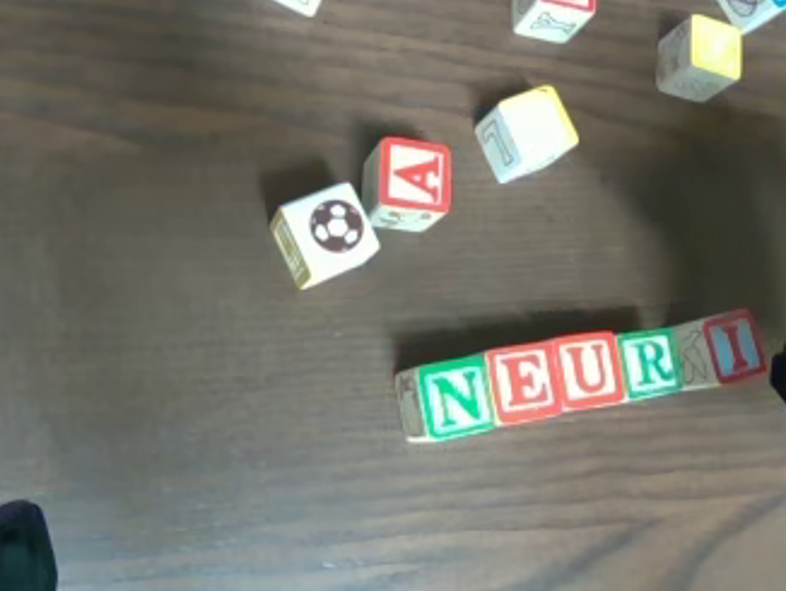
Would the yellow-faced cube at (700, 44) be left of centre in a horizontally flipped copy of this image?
yes

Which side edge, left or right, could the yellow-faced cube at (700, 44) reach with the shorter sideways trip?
right

